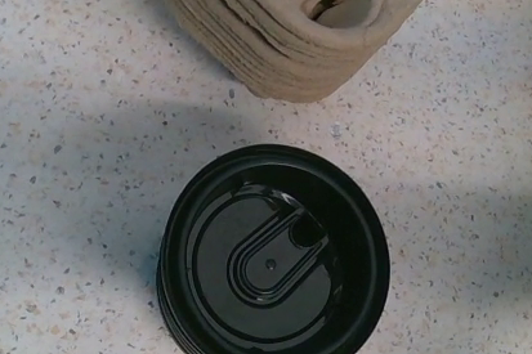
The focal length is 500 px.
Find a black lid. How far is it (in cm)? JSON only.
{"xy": [272, 281], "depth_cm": 20.2}
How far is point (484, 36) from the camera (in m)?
0.343
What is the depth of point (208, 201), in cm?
18.9
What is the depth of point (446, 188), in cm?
30.6
